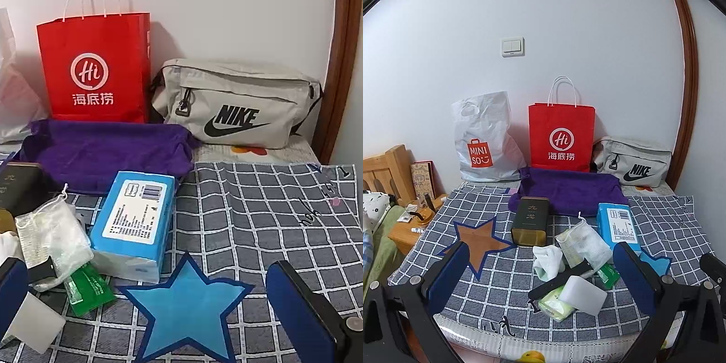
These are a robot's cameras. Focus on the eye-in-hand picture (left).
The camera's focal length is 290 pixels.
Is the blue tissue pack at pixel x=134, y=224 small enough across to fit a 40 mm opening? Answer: no
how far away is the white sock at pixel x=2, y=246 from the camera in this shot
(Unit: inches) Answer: The camera is 12.7 in from the white sock at pixel x=2, y=246.
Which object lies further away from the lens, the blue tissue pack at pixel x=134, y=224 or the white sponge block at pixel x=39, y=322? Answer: The blue tissue pack is further away.
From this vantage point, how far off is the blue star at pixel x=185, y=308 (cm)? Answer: That's 31.3 cm.
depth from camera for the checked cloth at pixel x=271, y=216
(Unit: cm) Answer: Maybe 42.8 cm.
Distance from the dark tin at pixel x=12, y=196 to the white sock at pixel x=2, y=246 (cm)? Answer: Somewhere around 9.5 cm.
